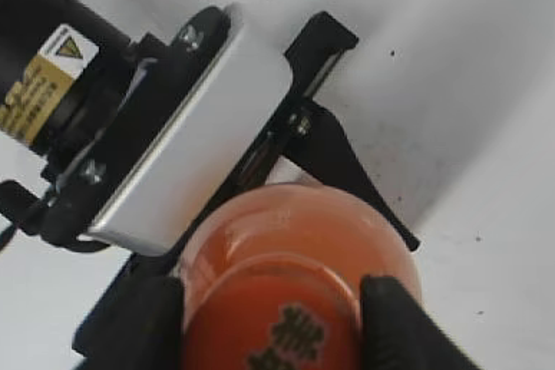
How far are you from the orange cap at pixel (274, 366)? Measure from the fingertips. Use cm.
around 1.7 centimetres
